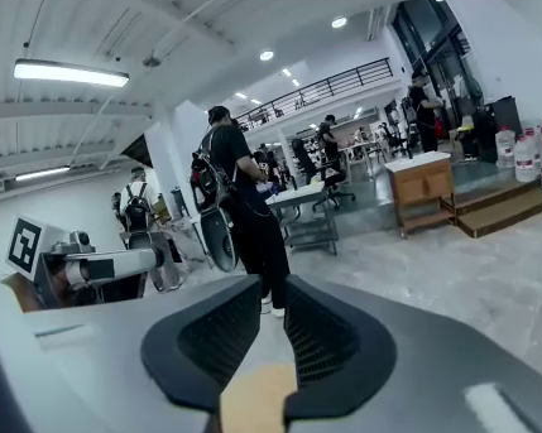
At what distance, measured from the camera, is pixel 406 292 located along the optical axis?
124.6 cm

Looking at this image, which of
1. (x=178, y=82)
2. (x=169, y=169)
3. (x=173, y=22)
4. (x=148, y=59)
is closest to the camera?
(x=173, y=22)

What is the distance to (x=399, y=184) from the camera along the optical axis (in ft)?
5.399

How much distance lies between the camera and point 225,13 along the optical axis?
1336 mm

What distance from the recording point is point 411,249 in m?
1.639

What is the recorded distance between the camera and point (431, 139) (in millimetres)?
2164

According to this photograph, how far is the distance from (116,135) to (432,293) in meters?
5.604

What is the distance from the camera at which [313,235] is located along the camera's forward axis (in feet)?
7.986

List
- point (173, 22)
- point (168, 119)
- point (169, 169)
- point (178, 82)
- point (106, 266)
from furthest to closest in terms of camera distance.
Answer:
point (169, 169)
point (168, 119)
point (178, 82)
point (173, 22)
point (106, 266)

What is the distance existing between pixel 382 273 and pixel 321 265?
2.137 feet

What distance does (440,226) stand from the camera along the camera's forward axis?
1706mm

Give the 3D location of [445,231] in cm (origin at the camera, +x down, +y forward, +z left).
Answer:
(21.6, 159.6, -180.0)

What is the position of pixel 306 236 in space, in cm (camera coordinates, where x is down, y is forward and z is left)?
(26.7, 247.1, -45.7)

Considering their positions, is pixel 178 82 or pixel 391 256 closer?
pixel 391 256

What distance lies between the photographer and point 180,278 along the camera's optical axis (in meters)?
2.800

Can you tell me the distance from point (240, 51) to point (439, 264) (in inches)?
126.57

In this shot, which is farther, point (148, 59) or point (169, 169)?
point (169, 169)

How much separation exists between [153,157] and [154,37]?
2539mm

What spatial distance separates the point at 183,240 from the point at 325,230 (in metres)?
2.217

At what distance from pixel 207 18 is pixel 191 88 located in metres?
1.214

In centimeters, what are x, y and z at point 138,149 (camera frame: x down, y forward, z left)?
(-161.2, 409.6, 339.7)

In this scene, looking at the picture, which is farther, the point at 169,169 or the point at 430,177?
the point at 169,169

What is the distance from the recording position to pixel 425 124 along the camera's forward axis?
2.125m
